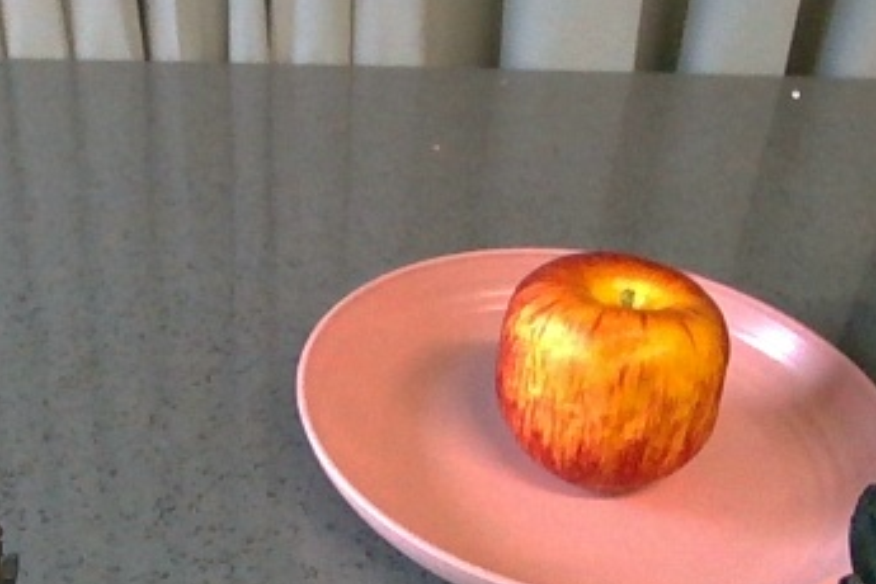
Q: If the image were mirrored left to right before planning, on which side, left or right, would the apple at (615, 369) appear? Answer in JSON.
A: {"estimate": "left"}
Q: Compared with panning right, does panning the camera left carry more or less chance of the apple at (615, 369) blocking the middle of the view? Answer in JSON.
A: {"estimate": "less"}
